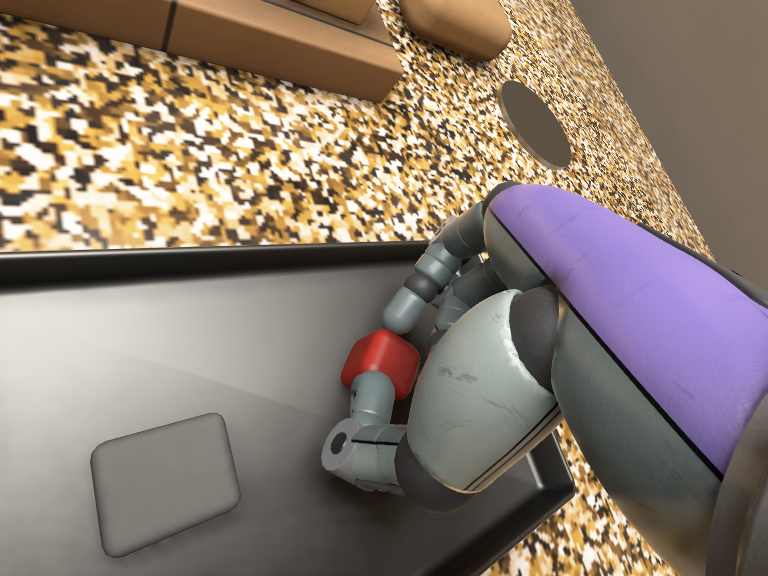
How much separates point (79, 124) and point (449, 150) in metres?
0.220

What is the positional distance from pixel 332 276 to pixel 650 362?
0.151 metres

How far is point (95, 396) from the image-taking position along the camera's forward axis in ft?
0.418

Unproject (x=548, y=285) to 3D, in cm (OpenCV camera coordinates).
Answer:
(3.4, -0.1, 8.7)

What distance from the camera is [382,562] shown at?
0.157 m

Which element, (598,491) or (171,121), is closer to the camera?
(171,121)

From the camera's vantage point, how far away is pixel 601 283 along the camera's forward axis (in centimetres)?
7.1

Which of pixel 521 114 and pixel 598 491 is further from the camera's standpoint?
pixel 521 114

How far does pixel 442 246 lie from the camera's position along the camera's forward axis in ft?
0.545

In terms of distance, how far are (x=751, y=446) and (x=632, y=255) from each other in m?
0.036

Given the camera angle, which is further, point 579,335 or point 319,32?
point 319,32

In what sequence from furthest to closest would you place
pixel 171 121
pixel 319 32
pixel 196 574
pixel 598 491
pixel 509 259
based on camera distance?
pixel 598 491, pixel 319 32, pixel 171 121, pixel 196 574, pixel 509 259

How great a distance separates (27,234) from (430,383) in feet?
0.455

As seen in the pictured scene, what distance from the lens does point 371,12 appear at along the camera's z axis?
262mm

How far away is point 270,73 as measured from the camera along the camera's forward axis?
0.225 meters

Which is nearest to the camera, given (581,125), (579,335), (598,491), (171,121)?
(579,335)

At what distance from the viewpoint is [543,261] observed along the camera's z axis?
8.7 cm

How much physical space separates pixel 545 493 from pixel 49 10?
30.2 centimetres

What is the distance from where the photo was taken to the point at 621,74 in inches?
29.19

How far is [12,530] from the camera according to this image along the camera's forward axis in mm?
107

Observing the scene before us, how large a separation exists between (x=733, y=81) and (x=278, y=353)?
79.9 cm

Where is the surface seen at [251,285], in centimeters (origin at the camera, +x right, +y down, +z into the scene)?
(-5.4, -0.1, 17.1)

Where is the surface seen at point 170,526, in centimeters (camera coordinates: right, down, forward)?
(-5.8, 6.5, 11.5)
